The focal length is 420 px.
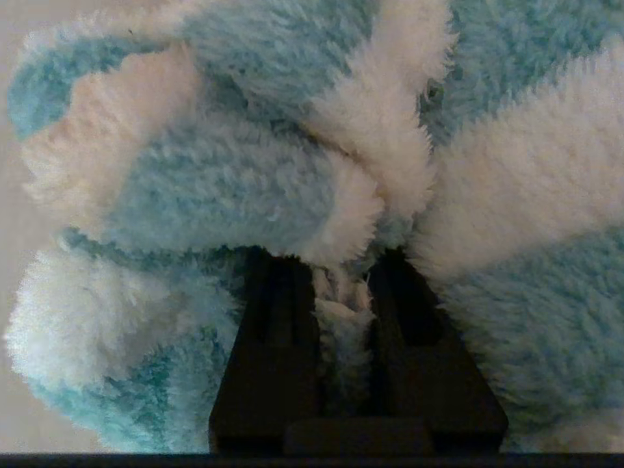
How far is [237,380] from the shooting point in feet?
0.23

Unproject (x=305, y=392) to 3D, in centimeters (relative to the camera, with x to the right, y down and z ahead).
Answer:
(-0.1, 2.6, 6.9)

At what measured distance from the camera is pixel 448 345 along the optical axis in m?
0.08

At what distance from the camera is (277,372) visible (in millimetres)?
73

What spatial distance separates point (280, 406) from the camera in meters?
0.07

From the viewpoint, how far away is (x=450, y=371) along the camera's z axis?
0.240 ft

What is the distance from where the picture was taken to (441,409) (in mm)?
67

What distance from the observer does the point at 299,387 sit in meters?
0.07

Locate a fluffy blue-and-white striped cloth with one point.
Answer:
[246,188]

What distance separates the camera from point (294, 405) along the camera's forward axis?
2.66 inches

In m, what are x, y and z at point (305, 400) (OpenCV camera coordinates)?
(-0.001, 0.027, 0.068)
